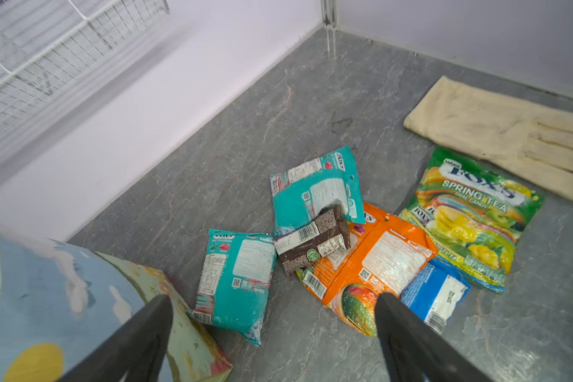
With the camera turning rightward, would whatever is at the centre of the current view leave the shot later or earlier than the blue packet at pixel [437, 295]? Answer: earlier
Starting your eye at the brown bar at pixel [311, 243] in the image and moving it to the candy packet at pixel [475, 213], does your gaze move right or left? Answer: right
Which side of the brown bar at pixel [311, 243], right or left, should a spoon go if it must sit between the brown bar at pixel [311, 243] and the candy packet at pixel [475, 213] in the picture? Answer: right
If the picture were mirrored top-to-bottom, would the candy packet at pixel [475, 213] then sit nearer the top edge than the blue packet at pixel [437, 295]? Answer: no
